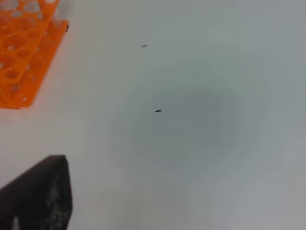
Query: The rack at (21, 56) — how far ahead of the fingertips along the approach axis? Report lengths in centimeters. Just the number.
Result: 35
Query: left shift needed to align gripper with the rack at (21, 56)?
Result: Yes
